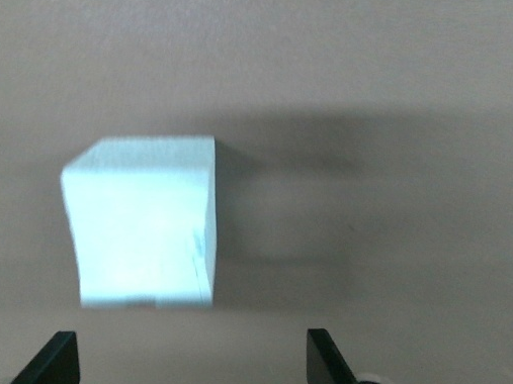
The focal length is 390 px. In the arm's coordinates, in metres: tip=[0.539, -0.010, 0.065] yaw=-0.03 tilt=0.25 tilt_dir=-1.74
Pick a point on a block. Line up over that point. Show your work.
Block: pixel (138, 193)
Going straight down, the gripper lands at: (204, 277)
Error right in the picture ≈ -0.020 m
Error up in the picture ≈ 0.068 m
Picture right, in the arm's axes = (cos(yaw), sin(yaw)) = (cos(-0.03), sin(-0.03)) = (1.000, -0.030)
Picture up, in the arm's axes = (-sin(yaw), cos(yaw)) = (0.030, 1.000)
Move = error right · picture right + error up · picture up = -0.020 · (1.000, -0.030) + 0.068 · (0.030, 1.000) = (-0.018, 0.069) m
New position = tip + move = (0.539, -0.010) + (-0.018, 0.069) = (0.521, 0.059) m
Distance to move = √((-0.018)² + 0.069²) = 0.071 m
Lined up to begin with (within 0.02 m)? 0.071 ≥ 0.02, so no
